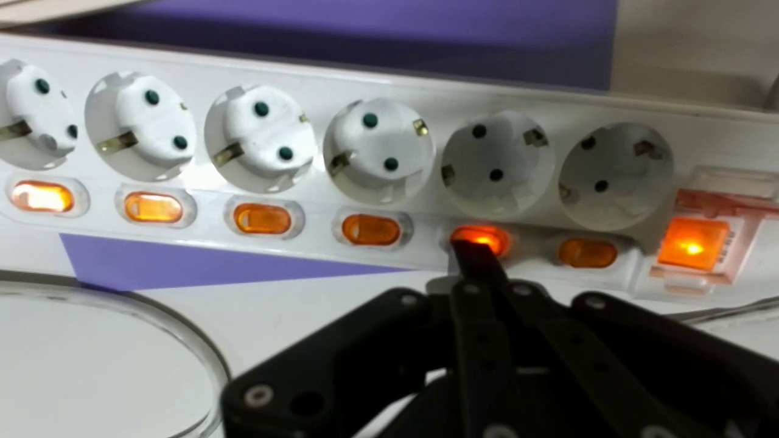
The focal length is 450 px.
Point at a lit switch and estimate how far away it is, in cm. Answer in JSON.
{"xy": [495, 238], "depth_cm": 17.2}
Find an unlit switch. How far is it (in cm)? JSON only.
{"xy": [588, 252], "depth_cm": 17.2}
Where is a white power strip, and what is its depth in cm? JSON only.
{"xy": [317, 199], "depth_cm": 16.7}
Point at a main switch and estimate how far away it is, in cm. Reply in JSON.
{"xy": [694, 244], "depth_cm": 16.9}
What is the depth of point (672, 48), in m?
0.179
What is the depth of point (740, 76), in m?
0.182
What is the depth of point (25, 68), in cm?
16.7
